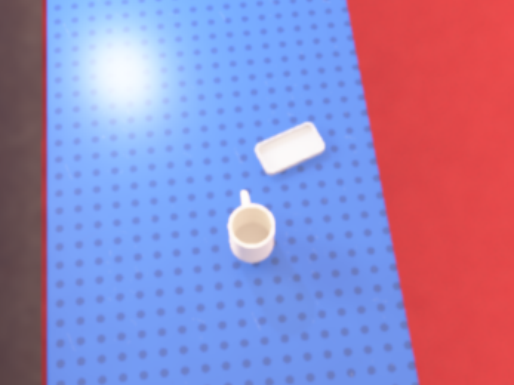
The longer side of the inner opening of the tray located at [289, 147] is 105 millimeters.
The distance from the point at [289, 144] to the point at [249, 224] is 163 millimeters.
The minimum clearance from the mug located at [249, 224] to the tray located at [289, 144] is 69 millimeters.
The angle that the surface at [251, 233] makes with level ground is 1°.
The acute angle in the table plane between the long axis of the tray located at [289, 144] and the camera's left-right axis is 26°.
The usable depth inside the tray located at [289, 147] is 12 millimeters.
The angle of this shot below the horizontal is 68°.
